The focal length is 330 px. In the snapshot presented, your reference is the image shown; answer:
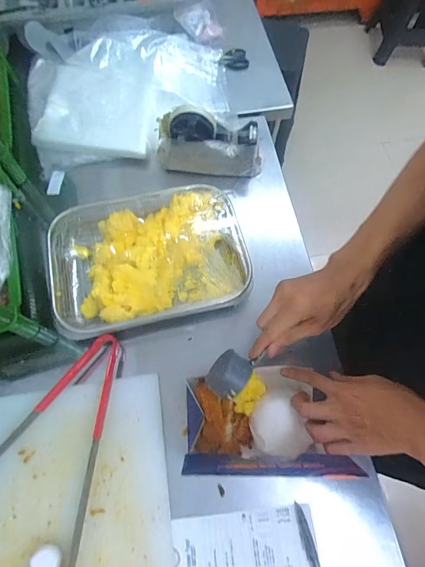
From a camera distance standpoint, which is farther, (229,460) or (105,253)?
(105,253)

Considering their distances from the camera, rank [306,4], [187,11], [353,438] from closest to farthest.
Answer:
[353,438]
[187,11]
[306,4]

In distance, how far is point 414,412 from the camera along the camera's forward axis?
0.349m

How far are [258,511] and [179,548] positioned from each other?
0.360 ft

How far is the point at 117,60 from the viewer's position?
0.643 metres

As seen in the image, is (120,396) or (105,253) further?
(105,253)

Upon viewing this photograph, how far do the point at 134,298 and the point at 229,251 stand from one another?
17.3 cm

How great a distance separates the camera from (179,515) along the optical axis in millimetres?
424

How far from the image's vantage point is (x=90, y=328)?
0.454 metres

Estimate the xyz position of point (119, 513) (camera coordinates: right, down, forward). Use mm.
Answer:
(-119, 293, 417)

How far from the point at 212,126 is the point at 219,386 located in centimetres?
42.2

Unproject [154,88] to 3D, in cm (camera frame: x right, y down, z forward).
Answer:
(-11.4, -38.5, 64.5)

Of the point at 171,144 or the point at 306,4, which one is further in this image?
the point at 306,4

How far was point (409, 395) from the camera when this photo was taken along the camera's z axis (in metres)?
0.361

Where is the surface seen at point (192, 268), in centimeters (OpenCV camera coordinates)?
(-3.3, -2.5, 54.9)

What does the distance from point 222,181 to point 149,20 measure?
400 millimetres

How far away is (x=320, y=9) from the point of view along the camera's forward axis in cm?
212.3

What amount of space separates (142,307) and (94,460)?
211 millimetres

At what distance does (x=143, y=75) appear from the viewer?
2.117 ft

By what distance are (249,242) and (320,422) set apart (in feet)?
1.739

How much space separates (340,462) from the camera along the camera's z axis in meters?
0.323

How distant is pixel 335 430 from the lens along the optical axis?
1.262ft

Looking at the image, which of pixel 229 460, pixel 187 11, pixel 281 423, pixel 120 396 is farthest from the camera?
pixel 187 11
